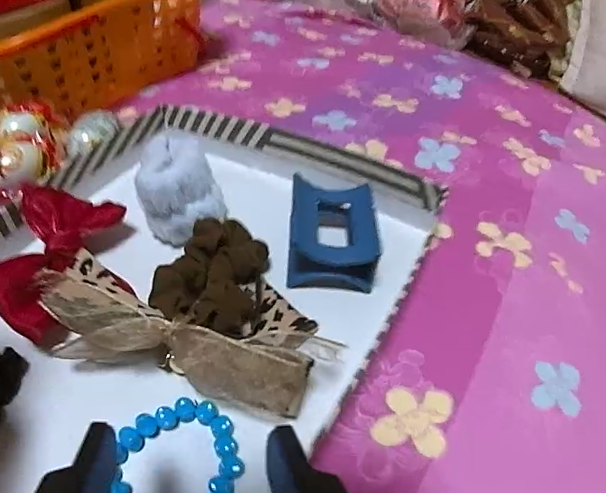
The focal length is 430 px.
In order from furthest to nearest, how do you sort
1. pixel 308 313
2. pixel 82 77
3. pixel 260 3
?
pixel 260 3 → pixel 82 77 → pixel 308 313

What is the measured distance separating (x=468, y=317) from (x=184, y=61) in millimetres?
422

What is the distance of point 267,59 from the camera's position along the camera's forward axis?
0.507 meters

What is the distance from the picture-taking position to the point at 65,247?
0.210 meters

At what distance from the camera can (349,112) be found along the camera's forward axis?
401 mm

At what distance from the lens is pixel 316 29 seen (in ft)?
2.080

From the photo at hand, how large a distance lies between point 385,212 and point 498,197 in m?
0.110

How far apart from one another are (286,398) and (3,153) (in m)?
0.281

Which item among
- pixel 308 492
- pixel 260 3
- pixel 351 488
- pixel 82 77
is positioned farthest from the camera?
pixel 260 3

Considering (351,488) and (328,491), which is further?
(351,488)

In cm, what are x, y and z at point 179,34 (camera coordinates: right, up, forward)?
(-12.3, 25.1, 43.9)

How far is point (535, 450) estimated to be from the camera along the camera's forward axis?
0.557ft

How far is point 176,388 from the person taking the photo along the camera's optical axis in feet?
0.586

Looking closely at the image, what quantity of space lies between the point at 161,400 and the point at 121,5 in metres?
0.373

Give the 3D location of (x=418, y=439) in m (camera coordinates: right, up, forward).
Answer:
(0.055, -0.081, 0.172)

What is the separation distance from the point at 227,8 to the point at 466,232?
0.593m

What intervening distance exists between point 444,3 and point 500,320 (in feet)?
2.513

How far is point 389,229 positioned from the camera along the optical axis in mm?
269

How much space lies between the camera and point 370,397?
0.186m

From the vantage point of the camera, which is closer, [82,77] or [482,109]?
[82,77]

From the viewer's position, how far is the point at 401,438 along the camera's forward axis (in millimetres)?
172

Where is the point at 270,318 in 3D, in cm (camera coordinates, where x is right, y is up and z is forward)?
(-1.5, -3.5, 20.3)

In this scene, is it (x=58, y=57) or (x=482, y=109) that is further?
(x=482, y=109)
